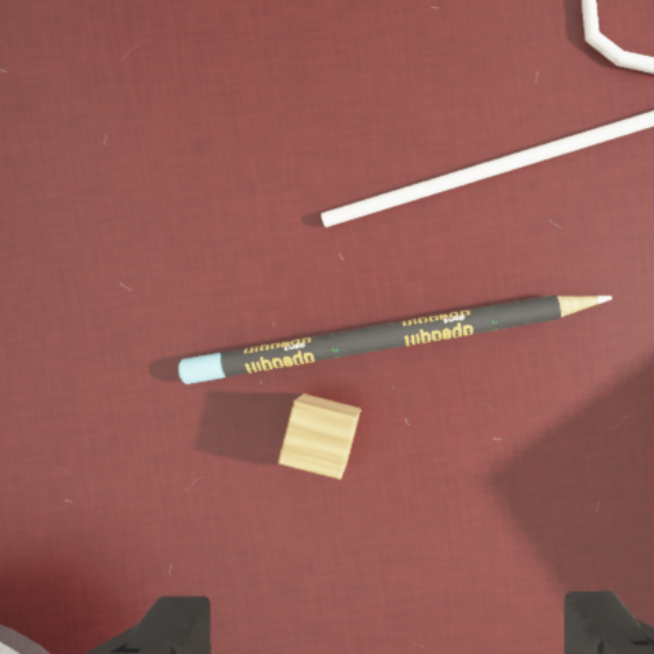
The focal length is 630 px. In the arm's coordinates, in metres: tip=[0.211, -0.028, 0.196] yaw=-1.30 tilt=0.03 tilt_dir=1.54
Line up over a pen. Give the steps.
Pen: at (382, 337)
Spot straight below the gripper: (397, 463)
Gap right in the picture ≈ -0.005 m
Gap up in the picture ≈ 0.045 m
Picture right, in the arm's axes = (cos(yaw), sin(yaw)) = (cos(-1.30), sin(-1.30)) = (0.267, -0.964)
Picture up, in the arm's axes = (-sin(yaw), cos(yaw)) = (0.964, 0.267)
Move = gap right × picture right + gap up × picture up = -0.005 × (0.267, -0.964) + 0.045 × (0.964, 0.267) = (0.042, 0.017) m
Target = tip + move = (0.211, -0.028) + (0.042, 0.017) = (0.253, -0.011) m
Length of the move = √(0.042² + 0.017²) = 0.045 m
Lined up before moving (within 0.02 m)? 0.045 ≥ 0.02, so no
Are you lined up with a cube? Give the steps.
Cube: at (319, 436)
Spot straight below the gripper: (397, 463)
Gap right in the picture ≈ -0.025 m
Gap up in the picture ≈ 0.014 m
Picture right, in the arm's axes = (cos(yaw), sin(yaw)) = (cos(-1.30), sin(-1.30)) = (0.267, -0.964)
Picture up, in the arm's axes = (-sin(yaw), cos(yaw)) = (0.964, 0.267)
Move = gap right × picture right + gap up × picture up = -0.025 × (0.267, -0.964) + 0.014 × (0.964, 0.267) = (0.007, 0.028) m
Target = tip + move = (0.211, -0.028) + (0.007, 0.028) = (0.218, 0.000) m
Length of the move = √(0.007² + 0.028²) = 0.029 m
Lined up (within 0.02 m)? 0.029 ≥ 0.02, so no
